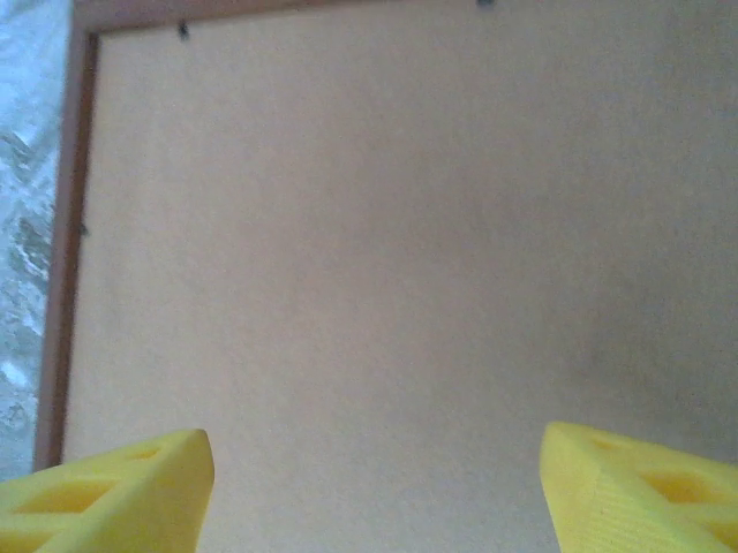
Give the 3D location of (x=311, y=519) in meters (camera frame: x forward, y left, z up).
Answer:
(0.163, 0.021, -0.088)

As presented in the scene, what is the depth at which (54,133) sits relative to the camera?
0.249m

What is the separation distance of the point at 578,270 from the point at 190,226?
15.4 cm

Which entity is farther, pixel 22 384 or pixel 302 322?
pixel 22 384

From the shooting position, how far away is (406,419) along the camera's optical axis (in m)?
0.144

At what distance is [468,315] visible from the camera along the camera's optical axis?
133mm

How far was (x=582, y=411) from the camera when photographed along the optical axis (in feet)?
0.386

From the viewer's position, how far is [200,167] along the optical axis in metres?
0.191

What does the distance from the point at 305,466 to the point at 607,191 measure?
13.4 centimetres

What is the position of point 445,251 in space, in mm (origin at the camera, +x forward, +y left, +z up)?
(136, -23, 8)

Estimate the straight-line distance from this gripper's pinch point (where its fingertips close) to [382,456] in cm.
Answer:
6.0

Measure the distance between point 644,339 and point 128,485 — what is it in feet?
0.375

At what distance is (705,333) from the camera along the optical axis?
10.4 centimetres

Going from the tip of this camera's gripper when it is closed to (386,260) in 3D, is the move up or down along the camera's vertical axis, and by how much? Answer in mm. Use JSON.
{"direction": "up", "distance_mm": 41}

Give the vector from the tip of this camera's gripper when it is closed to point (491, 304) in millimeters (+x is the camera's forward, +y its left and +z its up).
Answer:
(36, -34, 27)

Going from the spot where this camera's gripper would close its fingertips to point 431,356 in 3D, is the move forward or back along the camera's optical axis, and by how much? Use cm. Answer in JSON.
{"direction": "forward", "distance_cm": 4.6}

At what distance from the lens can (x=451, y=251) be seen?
0.136m

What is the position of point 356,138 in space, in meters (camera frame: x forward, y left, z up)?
(0.152, 0.005, 0.047)

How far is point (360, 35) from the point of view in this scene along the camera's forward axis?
0.494 ft

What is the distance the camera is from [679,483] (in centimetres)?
7.1

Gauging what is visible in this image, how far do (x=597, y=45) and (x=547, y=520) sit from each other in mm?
127

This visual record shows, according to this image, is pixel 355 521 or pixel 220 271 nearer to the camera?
pixel 355 521

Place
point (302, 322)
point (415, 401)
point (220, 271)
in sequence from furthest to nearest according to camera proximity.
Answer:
point (220, 271), point (302, 322), point (415, 401)

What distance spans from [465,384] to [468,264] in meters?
0.036

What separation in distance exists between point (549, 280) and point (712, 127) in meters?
0.051

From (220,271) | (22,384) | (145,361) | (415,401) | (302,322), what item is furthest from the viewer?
(22,384)
